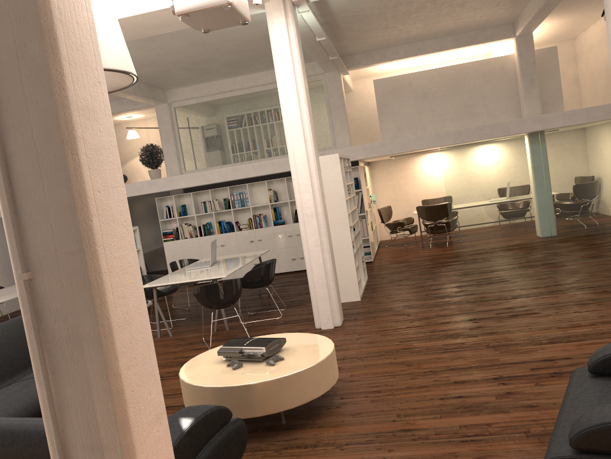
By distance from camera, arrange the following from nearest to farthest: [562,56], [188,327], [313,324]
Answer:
[313,324] → [188,327] → [562,56]

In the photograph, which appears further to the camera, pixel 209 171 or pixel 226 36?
pixel 209 171

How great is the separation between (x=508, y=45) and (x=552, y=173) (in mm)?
3800

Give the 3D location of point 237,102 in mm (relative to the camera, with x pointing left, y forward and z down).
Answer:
(1825, 15298, -3418)

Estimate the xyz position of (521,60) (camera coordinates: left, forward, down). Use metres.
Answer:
(-5.28, 13.78, -4.12)

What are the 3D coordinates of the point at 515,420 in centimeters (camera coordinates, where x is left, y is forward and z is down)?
(-179, 480, 163)

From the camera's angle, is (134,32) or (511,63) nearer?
(134,32)

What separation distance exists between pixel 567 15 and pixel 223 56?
847 cm

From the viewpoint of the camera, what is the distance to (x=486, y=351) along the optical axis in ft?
21.6

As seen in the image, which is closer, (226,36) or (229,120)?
(226,36)

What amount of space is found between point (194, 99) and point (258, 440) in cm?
1189

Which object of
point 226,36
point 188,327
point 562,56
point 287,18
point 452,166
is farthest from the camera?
point 562,56

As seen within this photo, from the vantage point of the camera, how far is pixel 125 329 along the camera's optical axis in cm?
251

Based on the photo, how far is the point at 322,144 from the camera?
49.3 ft

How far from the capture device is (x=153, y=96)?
14612 mm

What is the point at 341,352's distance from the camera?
7.42 m

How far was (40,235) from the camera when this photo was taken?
2.38 meters

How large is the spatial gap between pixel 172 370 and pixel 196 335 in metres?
1.79

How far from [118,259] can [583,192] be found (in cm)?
1320

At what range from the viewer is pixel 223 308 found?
29.0 ft

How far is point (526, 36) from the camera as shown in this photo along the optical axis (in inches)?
539

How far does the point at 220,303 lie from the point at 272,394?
3668mm

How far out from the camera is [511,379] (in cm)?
567
